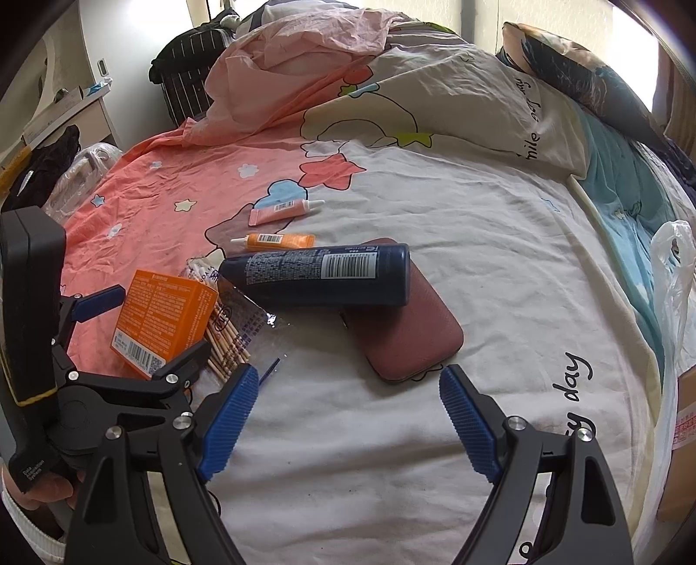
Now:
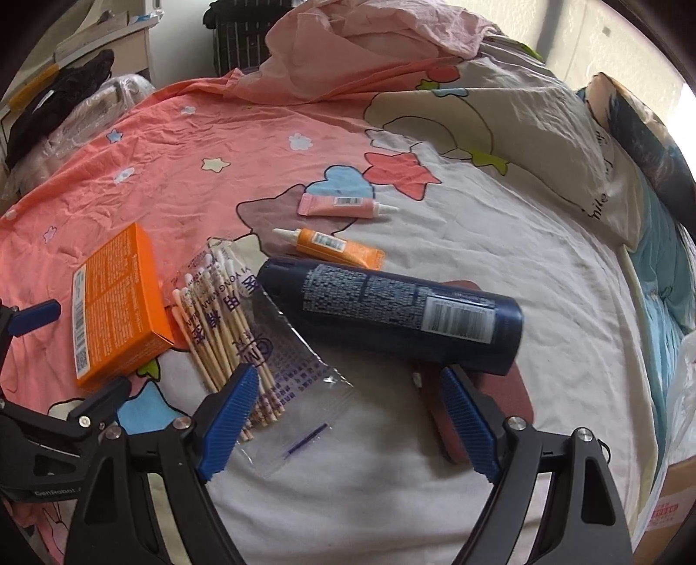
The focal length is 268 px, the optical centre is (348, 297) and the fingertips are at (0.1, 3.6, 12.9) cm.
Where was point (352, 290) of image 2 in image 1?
[274, 263]
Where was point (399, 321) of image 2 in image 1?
[305, 276]
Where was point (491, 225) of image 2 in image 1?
[413, 191]
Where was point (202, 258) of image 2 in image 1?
[184, 272]
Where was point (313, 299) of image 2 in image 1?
[252, 274]
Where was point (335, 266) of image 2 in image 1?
[268, 251]
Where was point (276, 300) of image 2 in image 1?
[231, 281]
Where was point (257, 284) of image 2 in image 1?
[219, 274]
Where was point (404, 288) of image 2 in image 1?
[309, 253]
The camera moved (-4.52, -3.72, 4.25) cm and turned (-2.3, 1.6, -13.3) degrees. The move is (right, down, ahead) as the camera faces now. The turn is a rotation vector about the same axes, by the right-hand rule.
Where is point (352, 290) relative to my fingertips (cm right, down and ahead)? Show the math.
Match in image 1: (274, 263)
Lens distortion: small
With the camera's turn undone = (274, 263) rotated by (2.3, -1.6, 13.3) degrees = (277, 235)
Disparity in x = 277 - 352 = -75 px
Pixels from centre = 277 - 348 = -71 px
Depth = (focal length * move right - pixels from centre * move ahead) / disparity = (268 * (-4.52) - (-71) * 4.25) / (-75) = (-1211.36 - (-301.75)) / (-75) = -909.61 / (-75) = 12.1 cm
Right of the camera = (x - centre x) * depth / focal length = (352 - 348) * 12.1 / 268 = 0.2 cm
Down from the camera = (y - centre y) * depth / focal length = (290 - 297) * 12.1 / 268 = -0.3 cm
From the fingertips = (right, down, depth) - fingertips = (0.2, -0.3, 12.1) - (0.1, 3.6, 12.9) = (0.1, -3.9, -0.8) cm
Is that point where the fingertips would close? no
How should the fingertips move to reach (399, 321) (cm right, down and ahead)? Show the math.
Match in image 1: (305, 276)
Lens distortion: small
With the camera's turn undone = (305, 276) rotated by (2.3, -1.6, 13.3) degrees = (304, 255)
Disparity in x = 304 - 399 = -95 px
Pixels from centre = 304 - 348 = -44 px
Depth = (focal length * move right - pixels from centre * move ahead) / disparity = (268 * (-4.52) - (-44) * 4.25) / (-95) = (-1211.36 - (-187)) / (-95) = -1024.36 / (-95) = 10.8 cm
Right of the camera = (x - centre x) * depth / focal length = (399 - 348) * 10.8 / 268 = 2.1 cm
Down from the camera = (y - centre y) * depth / focal length = (321 - 297) * 10.8 / 268 = 1.0 cm
From the fingertips = (right, down, depth) - fingertips = (2.1, 1.0, 10.8) - (0.1, 3.6, 12.9) = (2.0, -2.6, -2.1) cm
Is that point where the fingertips would close? no
